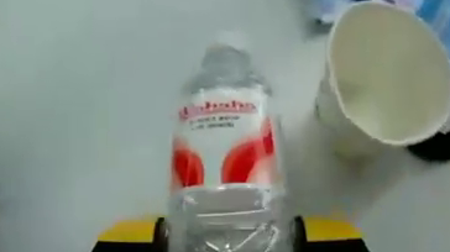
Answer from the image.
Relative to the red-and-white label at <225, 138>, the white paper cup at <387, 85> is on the right in the image.
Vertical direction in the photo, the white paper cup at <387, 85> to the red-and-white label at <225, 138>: down.
